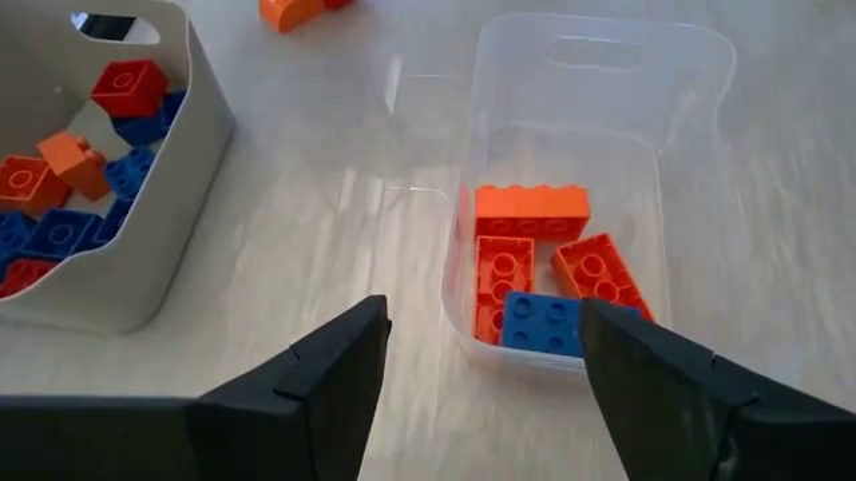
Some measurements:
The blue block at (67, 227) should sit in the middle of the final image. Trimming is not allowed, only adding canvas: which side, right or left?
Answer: Left
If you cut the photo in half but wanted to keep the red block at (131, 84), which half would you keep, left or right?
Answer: Left
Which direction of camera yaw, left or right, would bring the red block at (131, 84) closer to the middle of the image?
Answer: Left
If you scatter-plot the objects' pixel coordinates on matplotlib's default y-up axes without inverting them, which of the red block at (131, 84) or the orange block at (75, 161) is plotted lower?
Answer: The red block
